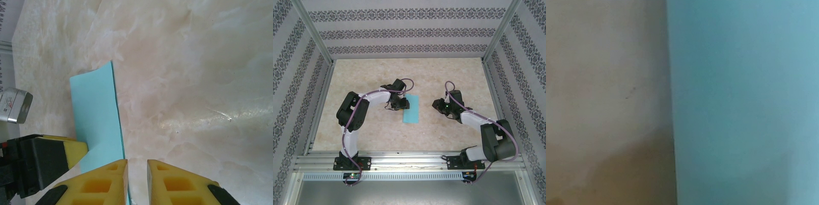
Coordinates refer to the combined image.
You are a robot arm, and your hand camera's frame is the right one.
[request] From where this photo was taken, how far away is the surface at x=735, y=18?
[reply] 8 cm
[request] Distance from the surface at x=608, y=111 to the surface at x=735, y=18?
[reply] 3 cm
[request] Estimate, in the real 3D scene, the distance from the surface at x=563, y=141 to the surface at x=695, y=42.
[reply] 3 cm
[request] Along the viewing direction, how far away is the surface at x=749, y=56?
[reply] 8 cm
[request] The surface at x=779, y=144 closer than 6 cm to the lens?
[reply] no
